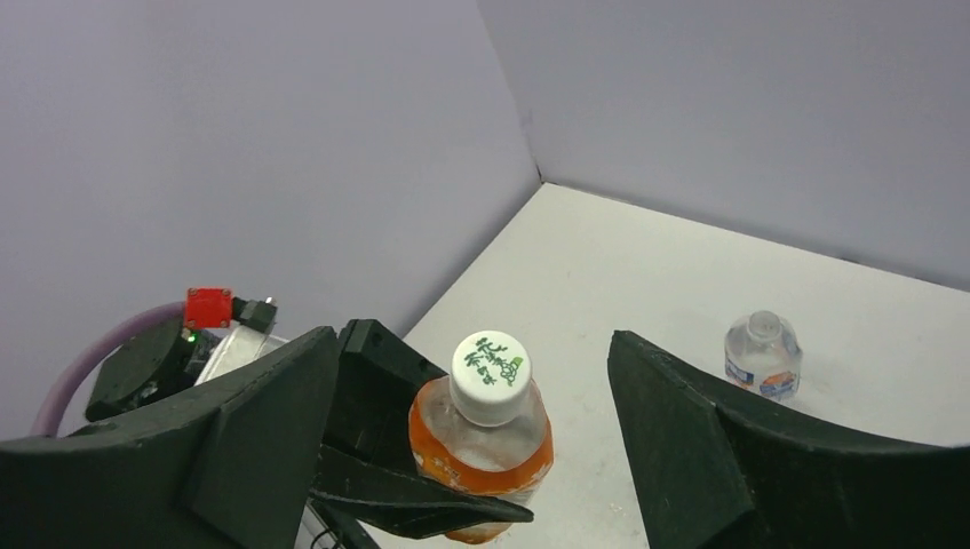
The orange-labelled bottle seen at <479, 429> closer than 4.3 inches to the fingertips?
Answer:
Yep.
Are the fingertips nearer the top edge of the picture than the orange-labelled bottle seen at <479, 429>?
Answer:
Yep.
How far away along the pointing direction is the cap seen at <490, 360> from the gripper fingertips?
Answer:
1.0 centimeters.
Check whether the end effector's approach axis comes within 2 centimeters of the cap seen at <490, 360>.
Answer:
Nope.
